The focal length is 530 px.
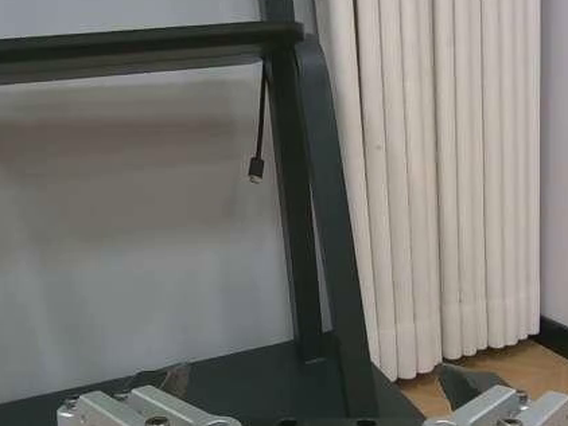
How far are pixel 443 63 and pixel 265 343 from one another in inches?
22.47

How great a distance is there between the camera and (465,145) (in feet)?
2.806

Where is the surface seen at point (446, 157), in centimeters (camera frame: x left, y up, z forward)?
(-26.0, 8.8, 85.0)

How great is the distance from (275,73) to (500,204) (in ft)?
1.453

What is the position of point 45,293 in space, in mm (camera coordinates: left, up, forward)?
(384, -130, 838)

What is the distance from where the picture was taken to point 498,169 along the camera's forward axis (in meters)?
0.882

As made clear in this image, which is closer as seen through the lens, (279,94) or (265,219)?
(279,94)

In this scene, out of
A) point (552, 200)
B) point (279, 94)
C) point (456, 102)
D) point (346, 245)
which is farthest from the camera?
point (552, 200)

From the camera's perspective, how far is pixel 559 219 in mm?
918

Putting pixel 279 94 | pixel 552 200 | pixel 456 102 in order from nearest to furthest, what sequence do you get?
pixel 279 94
pixel 456 102
pixel 552 200

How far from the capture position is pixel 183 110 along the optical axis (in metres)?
0.859

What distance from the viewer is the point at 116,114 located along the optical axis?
2.720ft

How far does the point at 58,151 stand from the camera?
0.811m

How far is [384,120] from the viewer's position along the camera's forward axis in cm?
80.5

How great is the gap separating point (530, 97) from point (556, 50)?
0.275 feet

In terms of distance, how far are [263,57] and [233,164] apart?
0.230m

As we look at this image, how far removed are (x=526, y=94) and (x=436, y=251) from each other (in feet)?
0.972

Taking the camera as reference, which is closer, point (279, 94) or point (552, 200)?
point (279, 94)

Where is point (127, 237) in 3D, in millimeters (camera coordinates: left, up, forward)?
(257, -41, 864)

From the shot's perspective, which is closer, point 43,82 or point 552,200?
point 43,82

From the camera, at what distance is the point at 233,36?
0.566 metres

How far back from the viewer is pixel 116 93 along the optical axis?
0.824 m

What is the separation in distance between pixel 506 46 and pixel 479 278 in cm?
38.4
